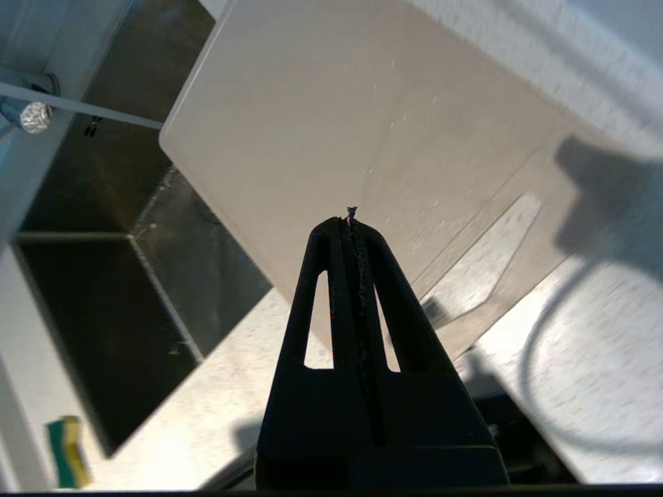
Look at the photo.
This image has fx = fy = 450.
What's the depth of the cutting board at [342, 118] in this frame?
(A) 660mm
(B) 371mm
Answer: (B) 371mm
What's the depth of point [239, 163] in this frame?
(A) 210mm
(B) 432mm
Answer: (B) 432mm
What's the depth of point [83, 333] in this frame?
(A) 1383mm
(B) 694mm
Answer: (B) 694mm
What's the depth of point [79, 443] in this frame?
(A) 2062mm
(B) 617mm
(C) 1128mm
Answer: (B) 617mm
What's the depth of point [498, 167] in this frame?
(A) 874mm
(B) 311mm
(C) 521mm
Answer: (B) 311mm
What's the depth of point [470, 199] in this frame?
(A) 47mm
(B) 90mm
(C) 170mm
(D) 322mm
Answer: (D) 322mm
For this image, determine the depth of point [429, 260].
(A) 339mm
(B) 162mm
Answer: (A) 339mm
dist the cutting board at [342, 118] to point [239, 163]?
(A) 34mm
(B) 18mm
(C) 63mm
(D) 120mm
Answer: (D) 120mm
